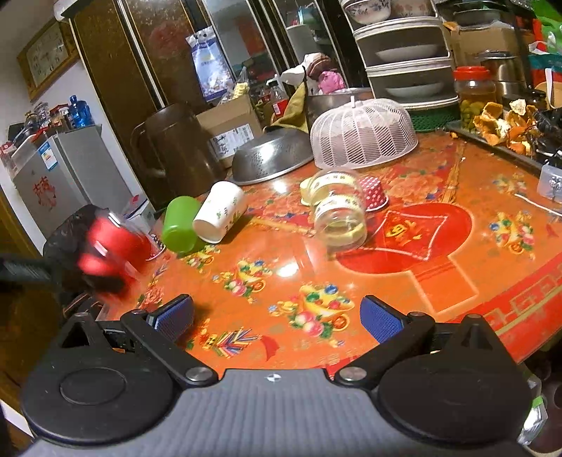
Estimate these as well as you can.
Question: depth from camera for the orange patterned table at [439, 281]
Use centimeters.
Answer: It's 20 centimeters away.

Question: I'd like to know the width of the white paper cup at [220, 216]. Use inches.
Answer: Somewhere near 2 inches.

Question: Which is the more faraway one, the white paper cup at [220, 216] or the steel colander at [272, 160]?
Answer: The steel colander, by depth.

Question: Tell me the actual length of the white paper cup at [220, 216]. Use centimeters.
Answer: I make the white paper cup at [220, 216] about 10 centimeters.

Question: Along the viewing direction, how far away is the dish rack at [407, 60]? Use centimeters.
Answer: Looks like 43 centimeters.

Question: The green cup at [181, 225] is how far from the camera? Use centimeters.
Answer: It's roughly 38 centimeters from the lens.

